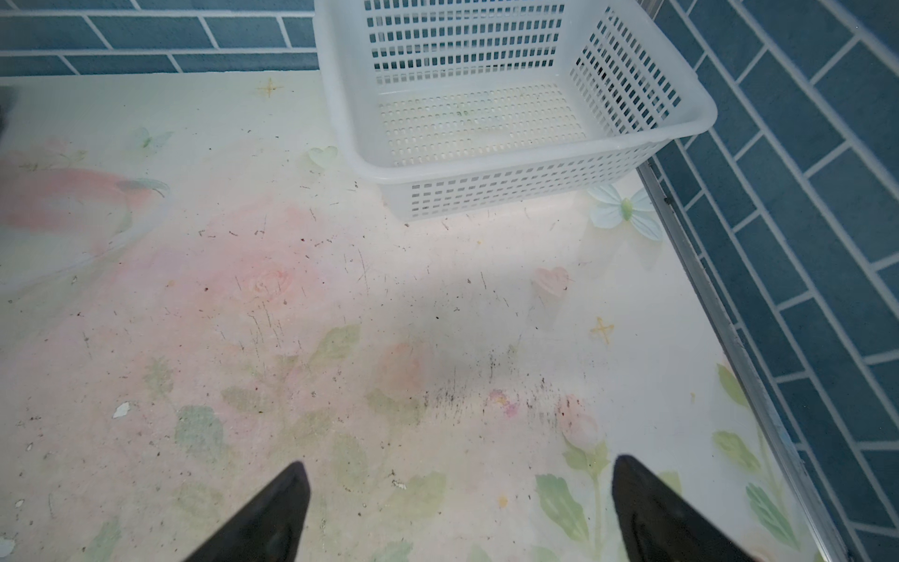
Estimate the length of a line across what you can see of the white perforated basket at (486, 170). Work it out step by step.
Actual size ≈ 34.9 cm
Edge pixels: (329, 111), (717, 111)
Size in the image = 717 - 329 = 388 px
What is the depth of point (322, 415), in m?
0.264
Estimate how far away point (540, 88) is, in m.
0.452
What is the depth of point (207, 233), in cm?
32.3
